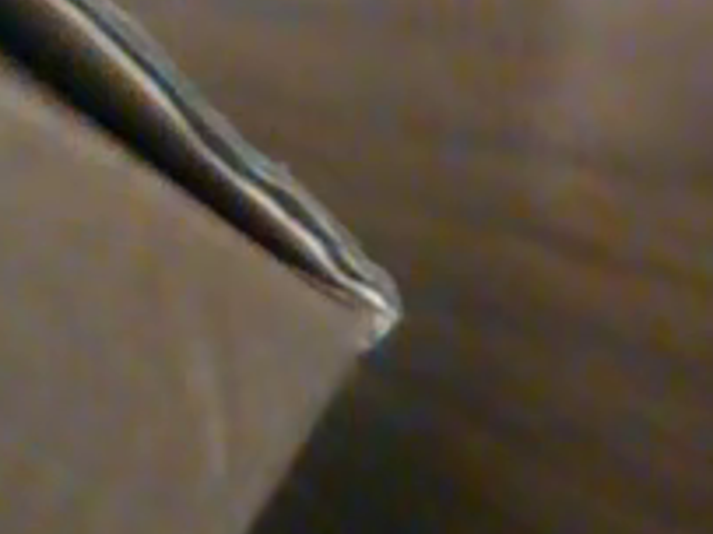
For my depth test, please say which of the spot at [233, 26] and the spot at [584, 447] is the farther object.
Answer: The spot at [233, 26].
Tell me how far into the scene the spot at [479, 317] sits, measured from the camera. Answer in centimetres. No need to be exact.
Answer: 7 cm.
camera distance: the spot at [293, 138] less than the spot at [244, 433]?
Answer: No.
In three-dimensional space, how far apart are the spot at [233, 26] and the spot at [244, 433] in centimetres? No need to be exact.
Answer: 4 cm.
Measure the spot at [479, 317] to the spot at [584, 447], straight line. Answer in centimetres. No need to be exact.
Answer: 1 cm.
